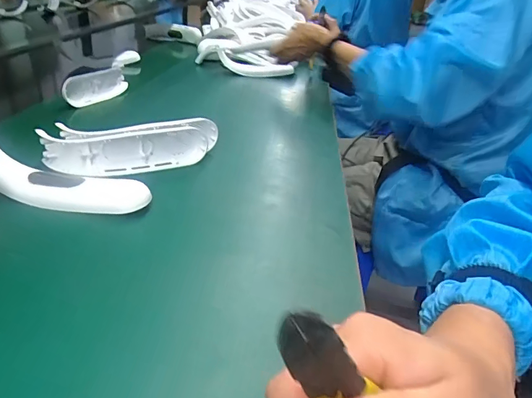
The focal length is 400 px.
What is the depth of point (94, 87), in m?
0.743
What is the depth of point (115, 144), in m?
0.480
